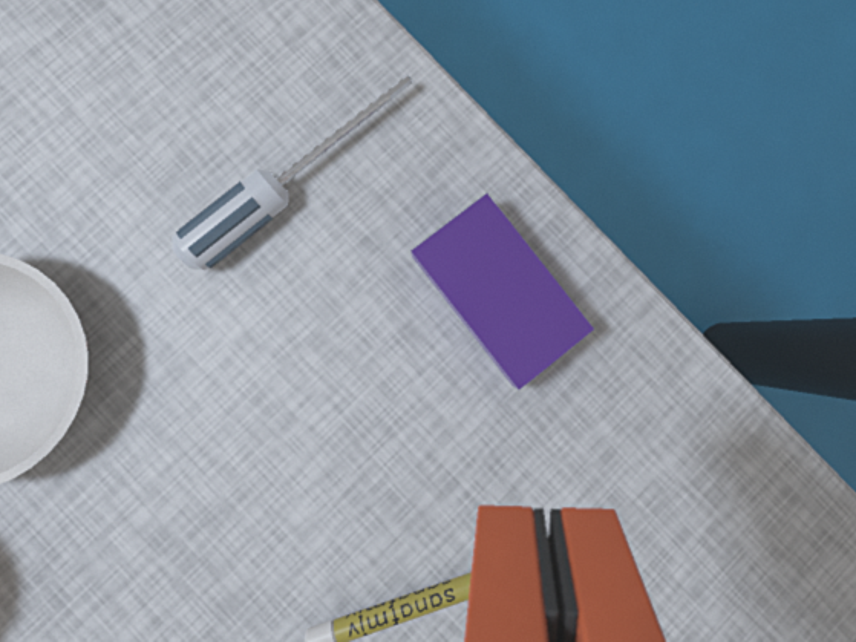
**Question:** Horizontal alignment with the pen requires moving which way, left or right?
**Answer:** Left

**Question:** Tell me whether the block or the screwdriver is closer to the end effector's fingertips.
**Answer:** The block

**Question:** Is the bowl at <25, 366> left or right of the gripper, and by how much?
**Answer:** 168 millimetres left

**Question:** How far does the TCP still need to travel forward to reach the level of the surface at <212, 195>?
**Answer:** 155 millimetres

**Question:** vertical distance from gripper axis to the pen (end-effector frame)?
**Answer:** 108 millimetres down

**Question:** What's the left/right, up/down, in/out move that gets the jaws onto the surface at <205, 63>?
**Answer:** 114 millimetres left / 71 millimetres up / 174 millimetres forward

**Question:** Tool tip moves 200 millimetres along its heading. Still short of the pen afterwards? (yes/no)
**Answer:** No

